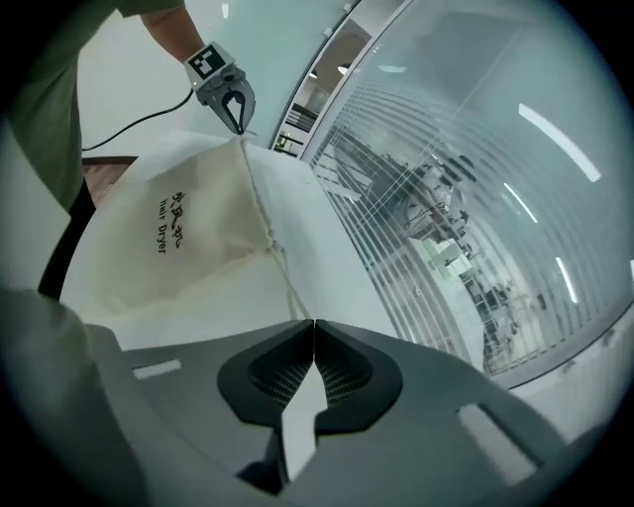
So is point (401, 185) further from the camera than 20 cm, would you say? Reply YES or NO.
YES
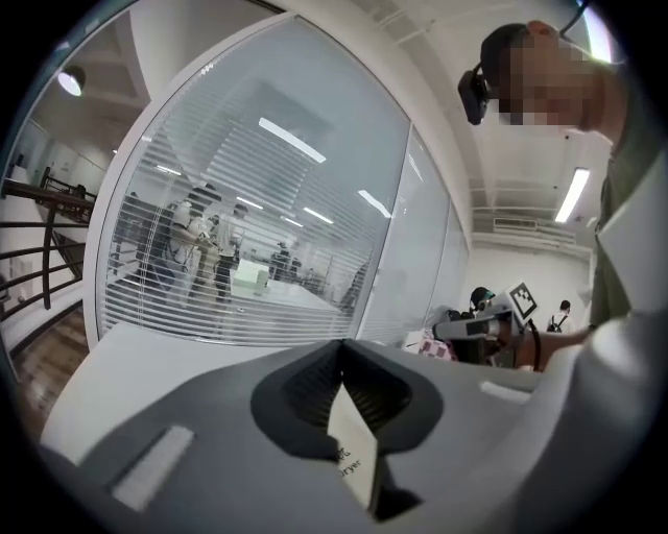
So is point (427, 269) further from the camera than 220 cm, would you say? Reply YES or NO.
NO
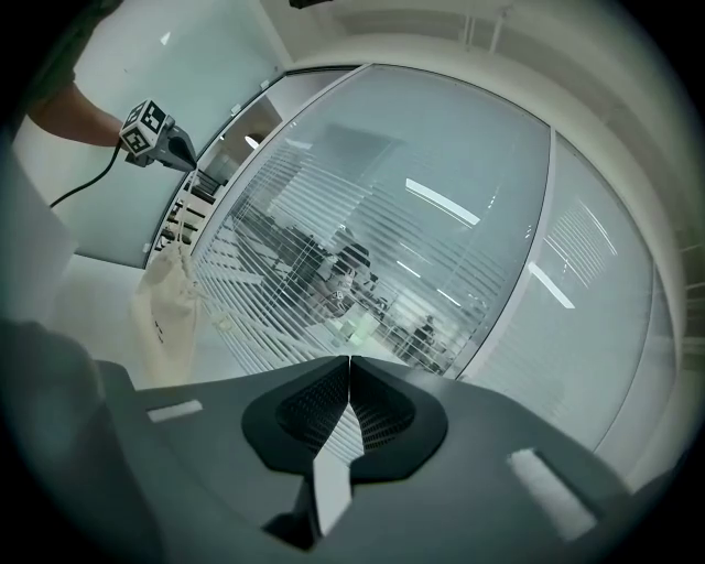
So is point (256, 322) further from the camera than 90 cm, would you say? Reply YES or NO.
NO
